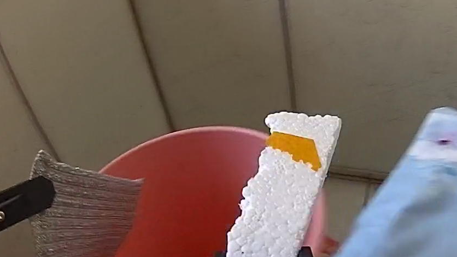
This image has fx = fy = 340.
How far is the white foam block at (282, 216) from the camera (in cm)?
12.5
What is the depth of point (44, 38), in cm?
51.1
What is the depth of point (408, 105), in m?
0.67
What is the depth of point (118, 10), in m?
0.68
